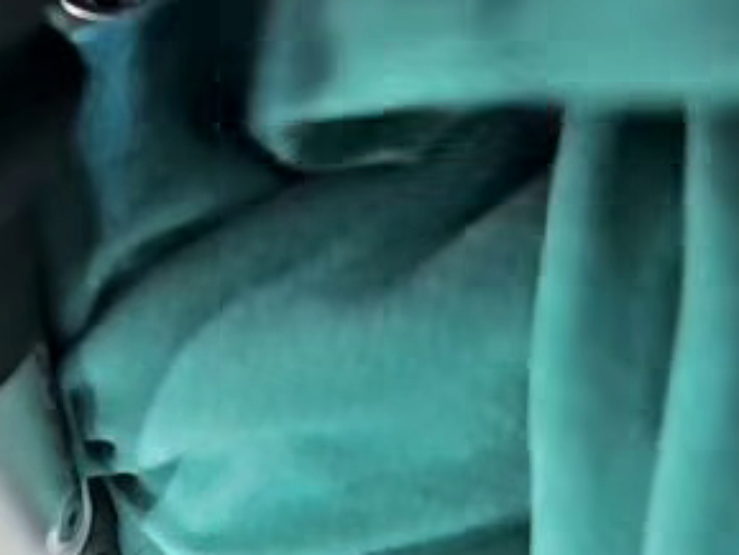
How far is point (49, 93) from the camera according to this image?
0.069m

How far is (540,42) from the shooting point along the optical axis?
0.078 meters

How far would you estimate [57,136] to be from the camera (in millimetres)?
69

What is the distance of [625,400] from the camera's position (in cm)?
8.4

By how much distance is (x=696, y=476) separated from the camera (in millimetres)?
68

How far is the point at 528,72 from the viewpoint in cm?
8.4

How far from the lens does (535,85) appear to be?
8.6 cm

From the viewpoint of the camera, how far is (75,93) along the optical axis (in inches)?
2.82
